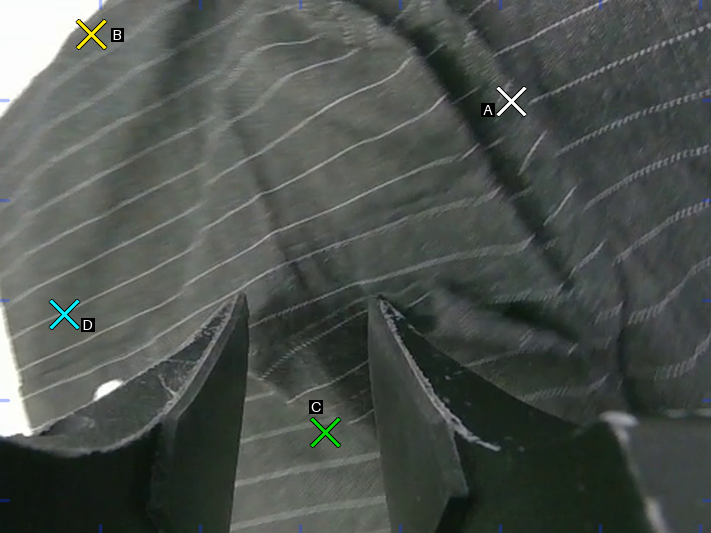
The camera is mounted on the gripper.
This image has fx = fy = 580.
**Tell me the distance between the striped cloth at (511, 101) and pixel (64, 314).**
160 mm

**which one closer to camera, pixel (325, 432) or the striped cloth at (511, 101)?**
The striped cloth at (511, 101)

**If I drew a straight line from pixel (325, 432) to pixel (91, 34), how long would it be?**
150 mm

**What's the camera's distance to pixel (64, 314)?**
196 mm

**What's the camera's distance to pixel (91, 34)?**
186 mm

